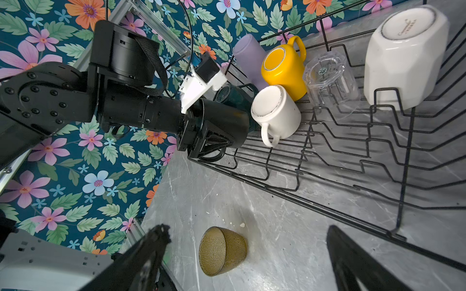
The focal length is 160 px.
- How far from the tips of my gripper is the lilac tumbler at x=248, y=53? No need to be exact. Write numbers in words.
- three hundred seventy-two millimetres
